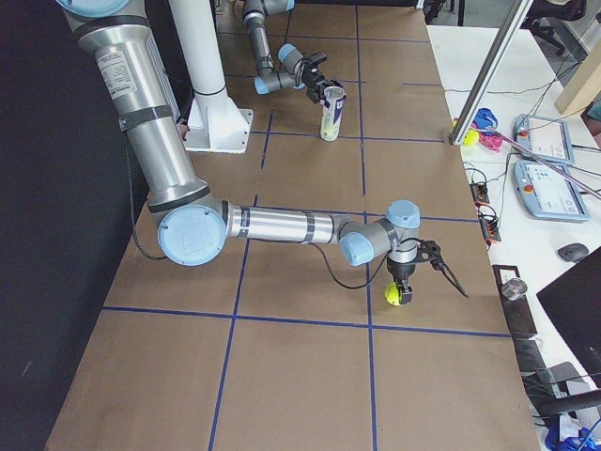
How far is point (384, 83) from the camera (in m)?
1.700
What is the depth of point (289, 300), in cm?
105.5
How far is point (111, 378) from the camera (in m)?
0.929
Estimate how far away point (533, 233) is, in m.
1.318
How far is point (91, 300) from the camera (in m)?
1.144
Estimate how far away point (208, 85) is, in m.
1.235
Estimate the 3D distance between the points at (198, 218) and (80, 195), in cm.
62.5
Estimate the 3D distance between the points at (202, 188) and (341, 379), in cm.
63.6
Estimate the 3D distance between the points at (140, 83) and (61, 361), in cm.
89.9
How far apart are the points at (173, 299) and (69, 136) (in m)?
0.537
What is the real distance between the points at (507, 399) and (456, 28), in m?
2.166
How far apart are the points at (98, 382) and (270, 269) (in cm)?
55.6
